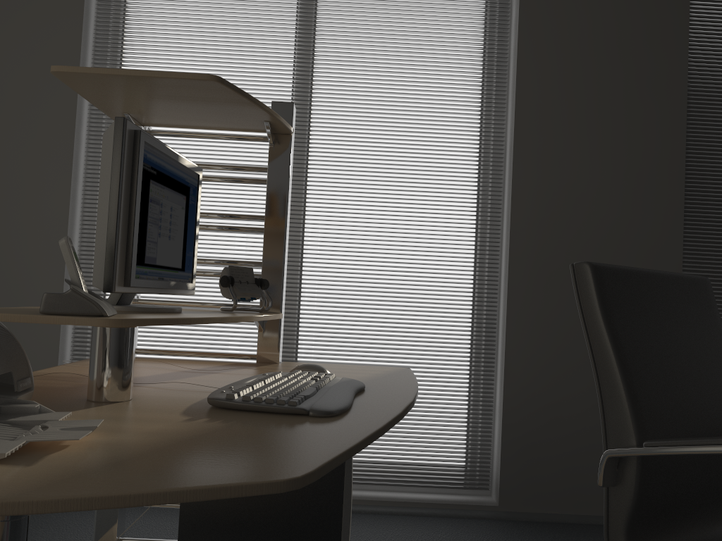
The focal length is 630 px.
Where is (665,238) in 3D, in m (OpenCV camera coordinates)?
(1.40, -0.15, 2.87)

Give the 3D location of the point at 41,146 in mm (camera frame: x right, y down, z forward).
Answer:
(-1449, -561, 2834)

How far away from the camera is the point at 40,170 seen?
2831mm

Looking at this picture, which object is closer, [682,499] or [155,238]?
[682,499]

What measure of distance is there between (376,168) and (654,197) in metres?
1.29

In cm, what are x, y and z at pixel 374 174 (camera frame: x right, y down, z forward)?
(6, -47, 304)

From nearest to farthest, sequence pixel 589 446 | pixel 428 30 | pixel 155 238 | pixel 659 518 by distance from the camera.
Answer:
1. pixel 659 518
2. pixel 155 238
3. pixel 589 446
4. pixel 428 30

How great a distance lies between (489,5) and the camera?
3.07 meters

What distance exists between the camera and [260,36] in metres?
2.97

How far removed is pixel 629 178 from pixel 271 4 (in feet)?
6.12

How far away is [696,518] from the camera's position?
128cm

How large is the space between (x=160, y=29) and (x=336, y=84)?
34.4 inches

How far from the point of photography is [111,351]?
1.16m

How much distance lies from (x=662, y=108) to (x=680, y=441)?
230 cm

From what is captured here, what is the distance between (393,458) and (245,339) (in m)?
0.89

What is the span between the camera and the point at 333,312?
3010mm

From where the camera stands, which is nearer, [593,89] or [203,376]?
[203,376]

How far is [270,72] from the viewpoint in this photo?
3057mm

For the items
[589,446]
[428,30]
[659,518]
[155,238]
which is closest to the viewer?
[659,518]

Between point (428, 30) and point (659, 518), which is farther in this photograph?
point (428, 30)

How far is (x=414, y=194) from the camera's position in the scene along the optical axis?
3.04 m

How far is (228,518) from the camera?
171cm

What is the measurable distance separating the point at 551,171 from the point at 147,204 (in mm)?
2003
